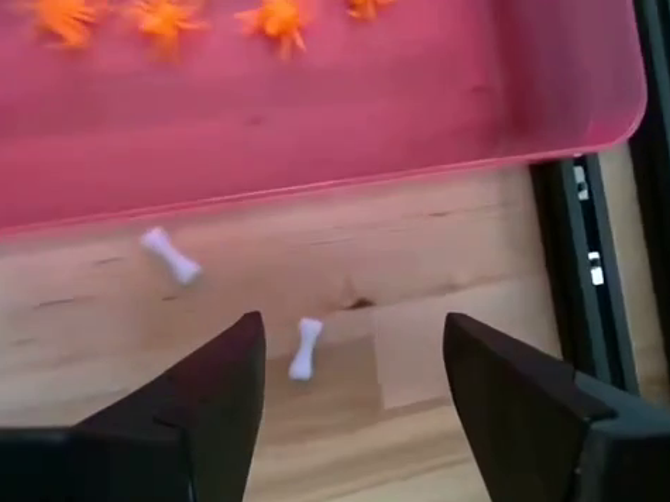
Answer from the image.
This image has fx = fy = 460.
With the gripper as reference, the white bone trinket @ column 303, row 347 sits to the left.
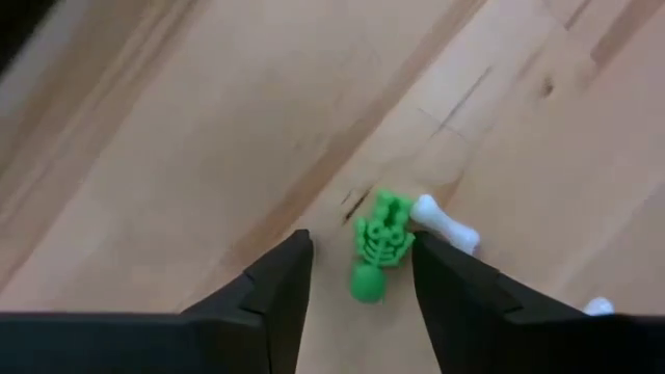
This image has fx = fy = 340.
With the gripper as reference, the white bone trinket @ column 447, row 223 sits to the right.
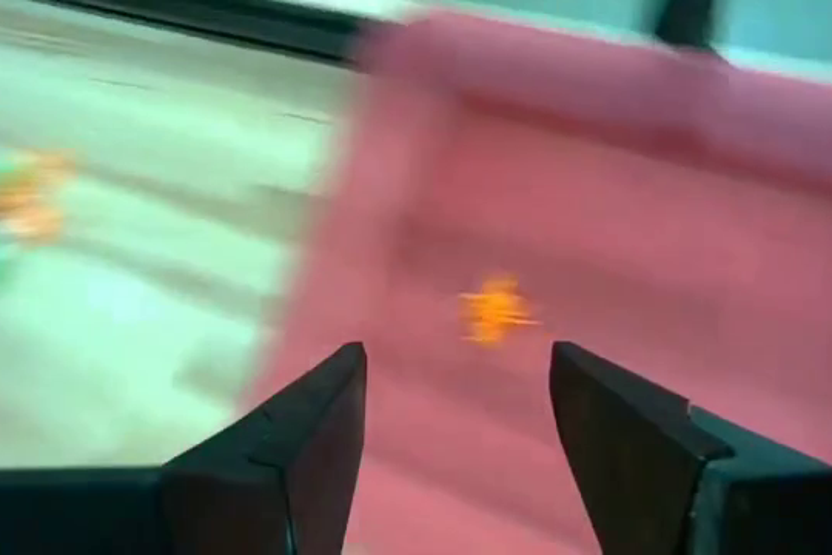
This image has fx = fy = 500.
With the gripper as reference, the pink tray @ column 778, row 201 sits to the right.
